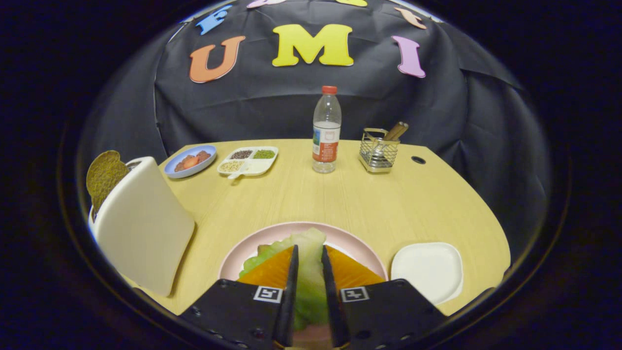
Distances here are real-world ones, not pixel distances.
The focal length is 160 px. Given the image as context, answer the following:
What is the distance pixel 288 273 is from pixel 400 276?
0.18 metres

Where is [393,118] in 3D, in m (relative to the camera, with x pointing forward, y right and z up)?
(0.664, 0.407, 0.327)

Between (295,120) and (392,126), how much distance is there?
47.7 centimetres

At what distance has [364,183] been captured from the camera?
37.4 cm

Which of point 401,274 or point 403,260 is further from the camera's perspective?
point 403,260

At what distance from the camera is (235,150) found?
493 millimetres

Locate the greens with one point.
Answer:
(309,273)

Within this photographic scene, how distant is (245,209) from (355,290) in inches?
10.76

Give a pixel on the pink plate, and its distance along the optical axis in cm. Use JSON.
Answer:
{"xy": [351, 237], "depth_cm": 19.7}

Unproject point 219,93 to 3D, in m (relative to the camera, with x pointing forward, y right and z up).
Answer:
(0.558, -0.440, 0.449)

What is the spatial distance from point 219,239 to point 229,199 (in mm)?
117

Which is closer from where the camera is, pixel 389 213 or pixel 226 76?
pixel 389 213

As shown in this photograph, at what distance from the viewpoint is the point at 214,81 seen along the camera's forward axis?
1.691 feet

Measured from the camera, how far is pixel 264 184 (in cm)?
36.2

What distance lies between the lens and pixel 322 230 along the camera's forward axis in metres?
0.21

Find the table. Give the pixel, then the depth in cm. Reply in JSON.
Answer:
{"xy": [311, 199], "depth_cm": 32.0}

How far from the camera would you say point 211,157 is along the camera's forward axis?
16.74 inches

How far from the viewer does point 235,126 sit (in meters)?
0.67

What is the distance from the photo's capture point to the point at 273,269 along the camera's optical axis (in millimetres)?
94

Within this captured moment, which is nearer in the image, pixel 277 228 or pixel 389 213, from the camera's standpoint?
pixel 277 228
